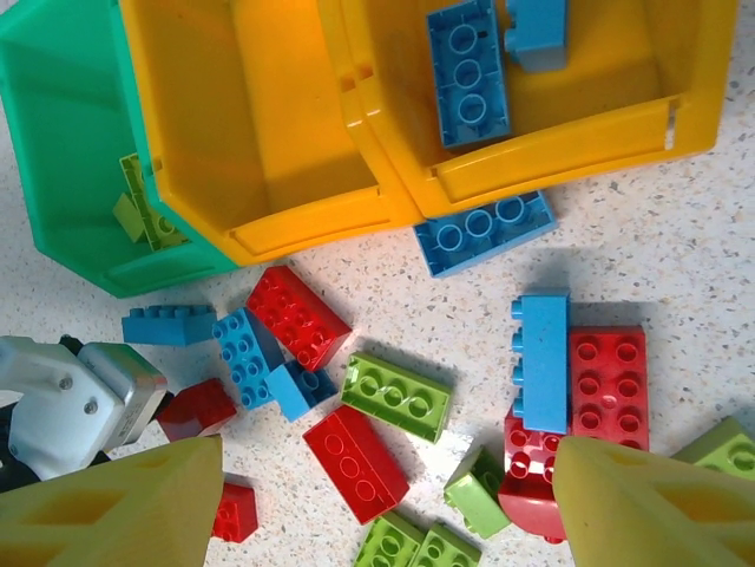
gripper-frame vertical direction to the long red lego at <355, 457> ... Down.
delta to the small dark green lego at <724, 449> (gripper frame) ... Right by 5.7 inches, down by 2.9 inches and forward by 3.0 inches.
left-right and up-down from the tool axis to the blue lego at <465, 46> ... Right by 1.5 inches and up by 3.1 inches.
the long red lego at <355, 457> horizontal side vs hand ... Left.
